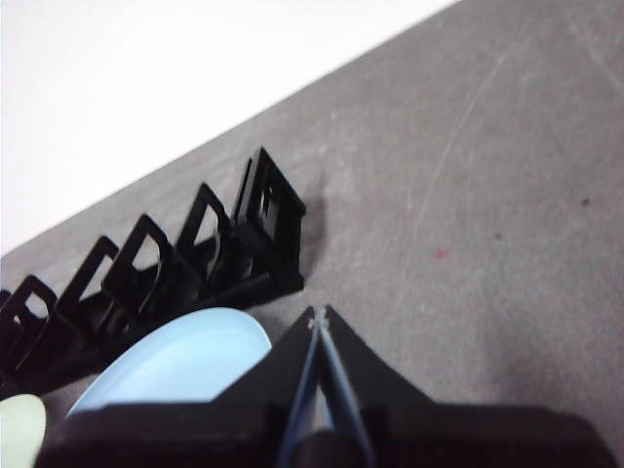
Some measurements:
- the blue plate at (x=180, y=366) depth estimate: 0.333 m
- camera range to pixel (x=537, y=330): 0.223 m
- dist pixel (x=386, y=294) to the blue plate at (x=180, y=366): 0.165 m
